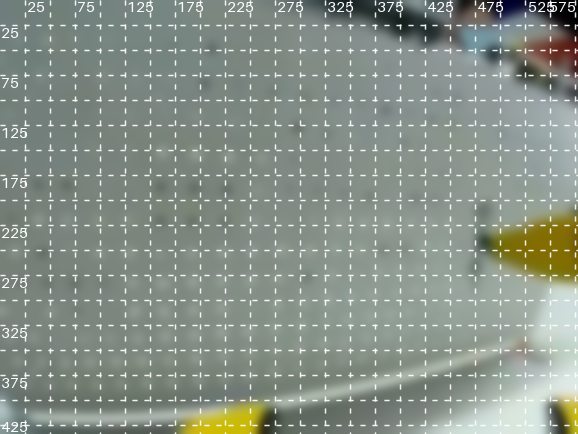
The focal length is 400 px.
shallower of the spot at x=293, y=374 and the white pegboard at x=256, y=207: white pegboard at x=256, y=207
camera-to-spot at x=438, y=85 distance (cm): 33.5
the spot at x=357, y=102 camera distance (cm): 31.8
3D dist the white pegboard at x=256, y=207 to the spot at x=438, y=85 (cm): 19.7
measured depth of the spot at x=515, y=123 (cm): 37.8
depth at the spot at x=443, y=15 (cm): 244.1
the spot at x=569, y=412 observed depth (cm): 7.6
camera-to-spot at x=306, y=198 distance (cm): 33.3
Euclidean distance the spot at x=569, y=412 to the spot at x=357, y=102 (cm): 28.4
